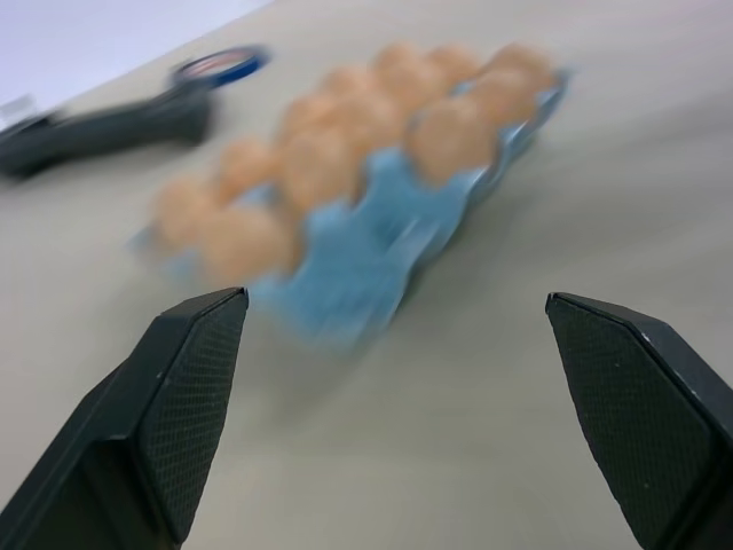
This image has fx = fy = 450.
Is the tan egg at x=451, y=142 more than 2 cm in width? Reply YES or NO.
YES.
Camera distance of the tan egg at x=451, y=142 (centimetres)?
22.7 cm.
